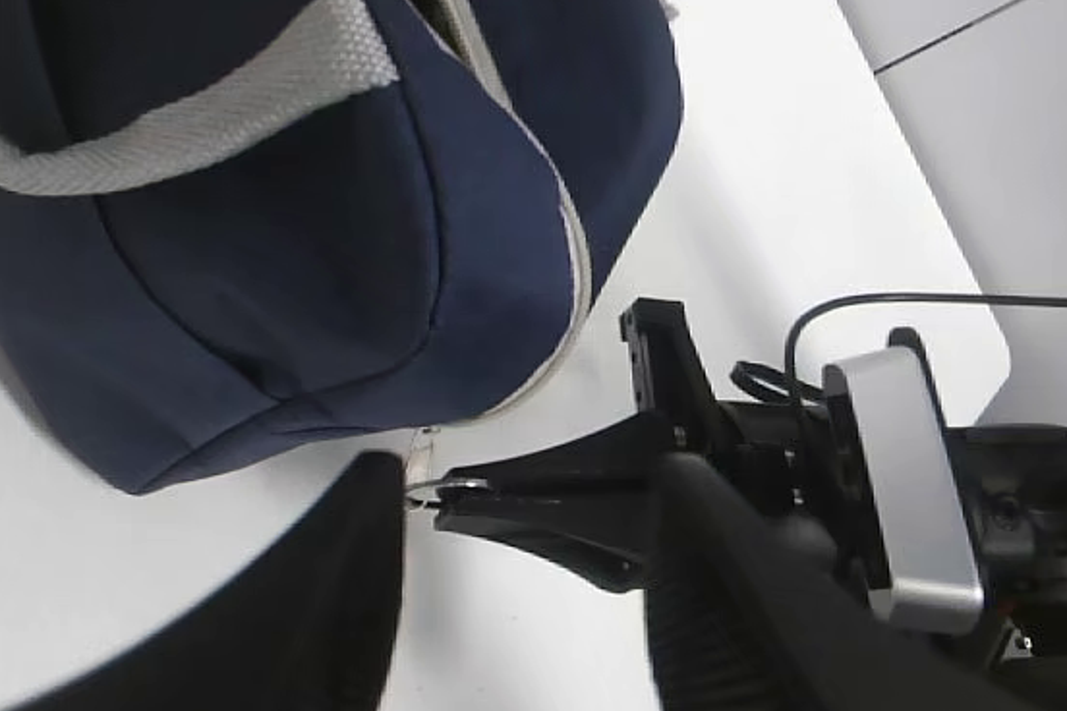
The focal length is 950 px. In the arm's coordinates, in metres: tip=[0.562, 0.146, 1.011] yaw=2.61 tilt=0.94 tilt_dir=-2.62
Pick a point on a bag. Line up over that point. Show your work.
Bag: pixel (288, 151)
Where the gripper would land: (95, 645)
Gap right in the picture ≈ -0.016 m, ignoring height (the point only appears right of the landing spot because of the viewpoint)
Gap up in the picture ≈ 0.088 m
Picture right, in the arm's axes = (cos(yaw), sin(yaw)) = (cos(2.61), sin(2.61)) = (-0.862, 0.507)
Picture up, in the arm's axes = (-sin(yaw), cos(yaw)) = (-0.507, -0.862)
Move = gap right × picture right + gap up × picture up = -0.016 × (-0.862, 0.507) + 0.088 × (-0.507, -0.862) = (-0.031, -0.084) m
Goal = tip + move = (0.562, 0.146) + (-0.031, -0.084) = (0.531, 0.062) m
Length of the move = √((-0.031)² + (-0.084)²) = 0.090 m
Already lined up (within 0.02 m)? 0.090 ≥ 0.02, so no
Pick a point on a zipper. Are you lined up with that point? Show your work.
Zipper: pixel (468, 39)
Where the gripper would land: (95, 645)
Gap right in the picture ≈ 0.035 m
Gap up in the picture ≈ 0.151 m
Picture right, in the arm's axes = (cos(yaw), sin(yaw)) = (cos(2.61), sin(2.61)) = (-0.862, 0.507)
Picture up, in the arm's axes = (-sin(yaw), cos(yaw)) = (-0.507, -0.862)
Move = gap right × picture right + gap up × picture up = 0.035 × (-0.862, 0.507) + 0.151 × (-0.507, -0.862) = (-0.107, -0.112) m
Goal = tip + move = (0.562, 0.146) + (-0.107, -0.112) = (0.455, 0.034) m
Length of the move = √((-0.107)² + (-0.112)²) = 0.155 m
Lined up (within 0.02 m)? 0.155 ≥ 0.02, so no
